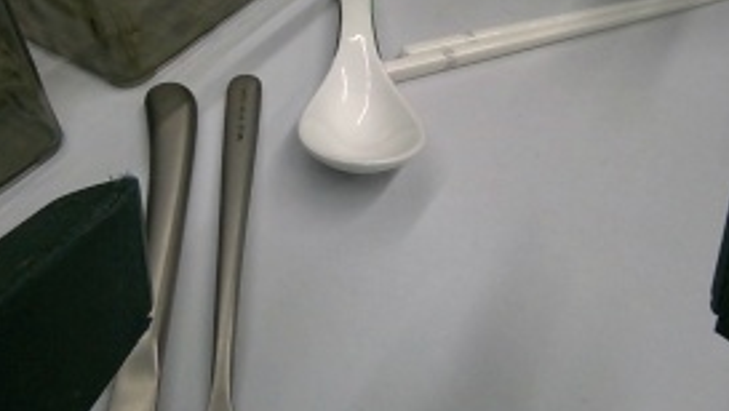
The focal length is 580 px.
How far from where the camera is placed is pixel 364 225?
0.192 m

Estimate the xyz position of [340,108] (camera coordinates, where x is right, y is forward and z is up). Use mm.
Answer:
(-9, 223, 38)

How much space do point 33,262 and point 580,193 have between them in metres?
0.180

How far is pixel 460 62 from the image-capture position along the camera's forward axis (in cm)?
24.7

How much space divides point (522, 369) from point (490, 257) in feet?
0.121

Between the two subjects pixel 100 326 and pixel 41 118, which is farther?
pixel 41 118

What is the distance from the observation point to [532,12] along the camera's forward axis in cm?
27.5

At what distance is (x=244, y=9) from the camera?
0.262m

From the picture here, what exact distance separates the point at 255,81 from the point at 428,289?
0.109 metres

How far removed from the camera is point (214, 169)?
0.668 feet

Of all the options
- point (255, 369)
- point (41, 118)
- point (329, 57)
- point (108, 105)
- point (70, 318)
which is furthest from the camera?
point (329, 57)

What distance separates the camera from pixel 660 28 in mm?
272

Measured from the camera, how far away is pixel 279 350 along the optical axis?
16.5cm

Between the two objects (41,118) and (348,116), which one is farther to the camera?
(348,116)

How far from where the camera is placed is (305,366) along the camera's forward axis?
162mm

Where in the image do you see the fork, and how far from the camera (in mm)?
[228, 281], 176 mm

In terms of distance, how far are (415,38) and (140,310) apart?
0.660 feet

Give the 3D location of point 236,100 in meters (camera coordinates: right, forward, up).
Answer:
(-0.049, 0.221, 0.041)
